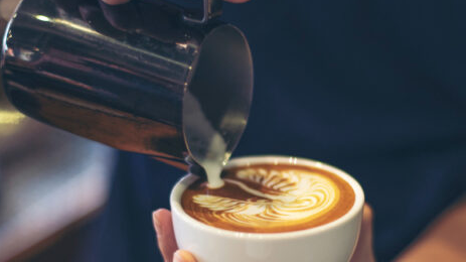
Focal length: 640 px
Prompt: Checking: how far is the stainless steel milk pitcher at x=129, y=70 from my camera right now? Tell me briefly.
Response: Somewhere near 31.8 centimetres.

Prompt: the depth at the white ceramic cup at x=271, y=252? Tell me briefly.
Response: Roughly 30.9 centimetres from the viewpoint.

